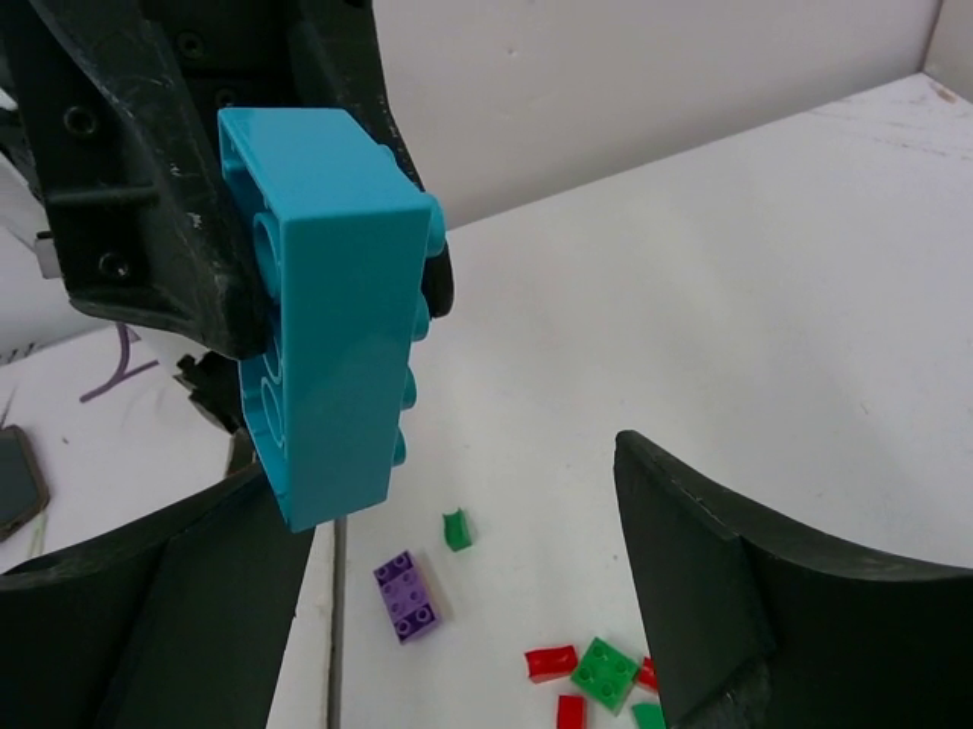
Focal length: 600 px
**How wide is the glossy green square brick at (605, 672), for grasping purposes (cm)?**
3.3 cm

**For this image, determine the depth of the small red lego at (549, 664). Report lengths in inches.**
15.4 in

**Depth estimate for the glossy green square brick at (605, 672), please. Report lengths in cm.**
37.0 cm

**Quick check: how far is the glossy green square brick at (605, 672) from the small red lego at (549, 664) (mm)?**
39 mm

